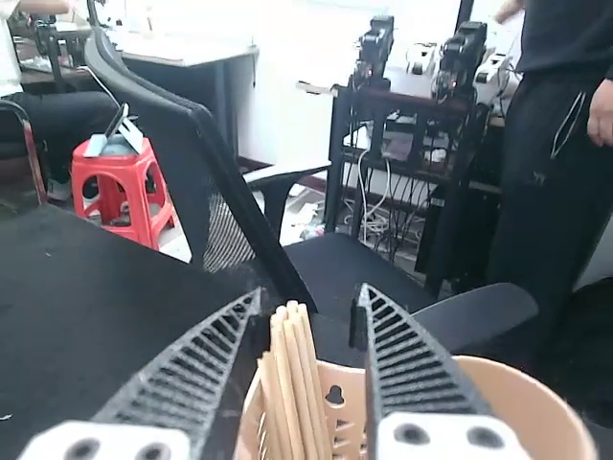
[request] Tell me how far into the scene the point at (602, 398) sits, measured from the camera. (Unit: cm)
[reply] 97.2 centimetres
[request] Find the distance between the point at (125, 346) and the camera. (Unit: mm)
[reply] 415 millimetres
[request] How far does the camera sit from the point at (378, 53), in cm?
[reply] 116.2 centimetres
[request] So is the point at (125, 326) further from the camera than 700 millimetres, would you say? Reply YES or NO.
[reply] NO
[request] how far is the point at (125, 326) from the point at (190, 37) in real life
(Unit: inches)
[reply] 77.4 inches
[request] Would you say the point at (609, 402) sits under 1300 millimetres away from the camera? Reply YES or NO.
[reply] YES
